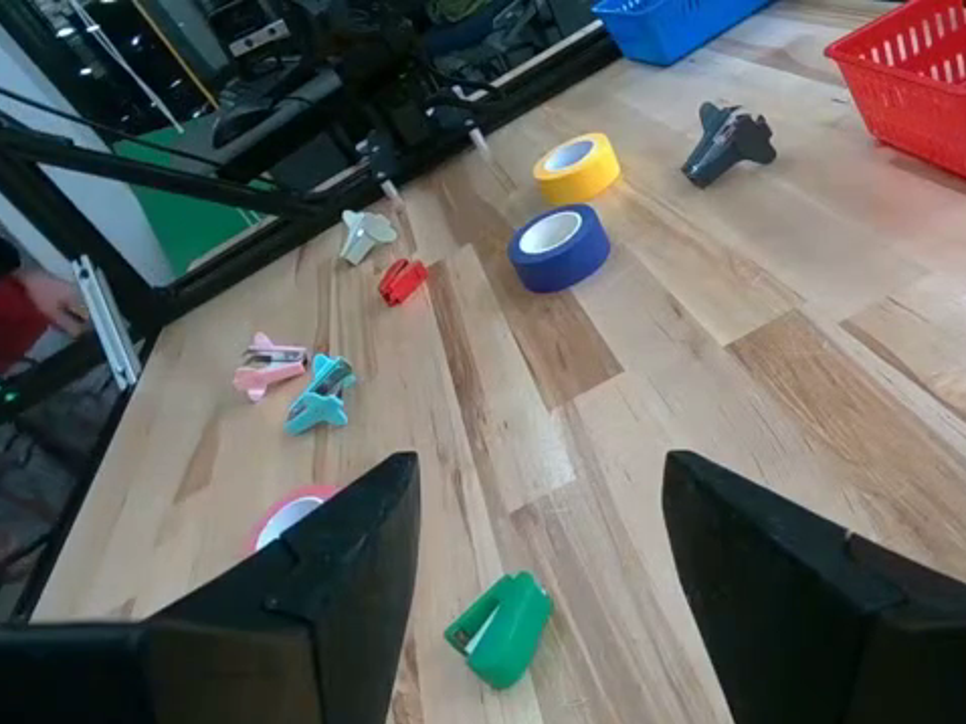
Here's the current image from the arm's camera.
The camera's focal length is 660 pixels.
| TCP lateral offset to the blue tape roll at 560,245 | right by 35 mm |
| the yellow roll at 578,168 from gripper fingertips | 400 mm |
| the blue tape roll at 560,245 depth along approach from the jaw tips | 302 mm |
